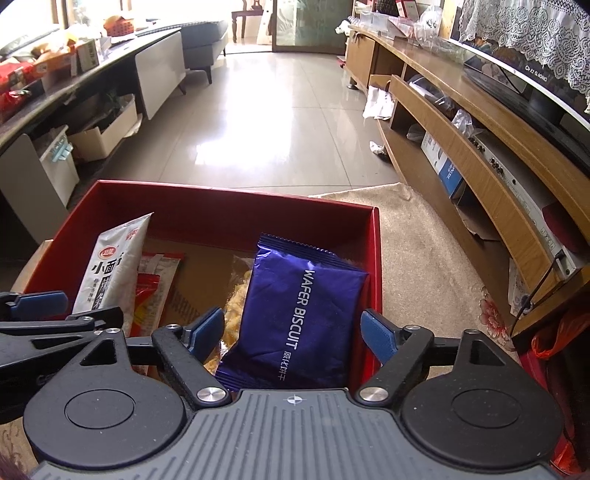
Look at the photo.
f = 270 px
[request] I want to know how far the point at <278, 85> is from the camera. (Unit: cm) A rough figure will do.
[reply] about 127 cm
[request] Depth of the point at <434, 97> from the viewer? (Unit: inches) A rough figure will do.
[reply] about 20 in
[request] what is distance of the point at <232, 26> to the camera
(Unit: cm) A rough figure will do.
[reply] about 217 cm
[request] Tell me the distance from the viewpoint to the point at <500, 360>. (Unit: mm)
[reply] about 61 mm
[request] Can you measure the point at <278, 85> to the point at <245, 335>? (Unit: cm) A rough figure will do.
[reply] about 145 cm
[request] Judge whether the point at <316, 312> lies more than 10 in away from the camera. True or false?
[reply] false
